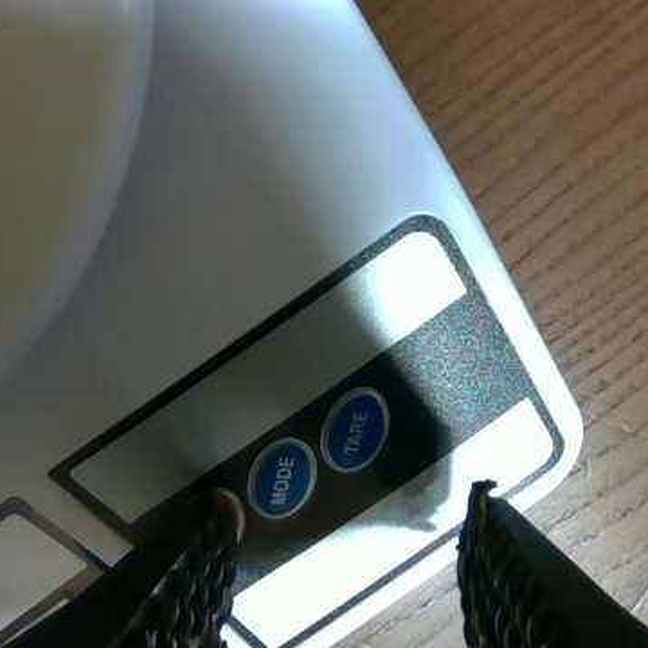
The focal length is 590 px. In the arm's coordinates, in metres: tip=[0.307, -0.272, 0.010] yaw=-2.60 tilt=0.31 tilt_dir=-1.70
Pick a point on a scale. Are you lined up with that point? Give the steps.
Scale: at (200, 306)
Spot straight below the gripper: (341, 518)
Error right in the picture ~ -0.021 m
Error up in the picture ~ 0.037 m
Picture right, in the arm's axes = (cos(yaw), sin(yaw)) = (cos(-2.60), sin(-2.60)) = (-0.857, -0.516)
Picture up, in the arm's axes = (-sin(yaw), cos(yaw)) = (0.516, -0.857)
Move = error right * picture right + error up * picture up = -0.021 * (-0.857, -0.516) + 0.037 * (0.516, -0.857) = (0.037, -0.021) m
Goal = tip + move = (0.307, -0.272) + (0.037, -0.021) = (0.344, -0.293) m
Length of the move = sqrt(0.037**2 + (-0.021)**2) = 0.043 m
Lined up (within 0.02 m)? 0.043 >= 0.02, so no
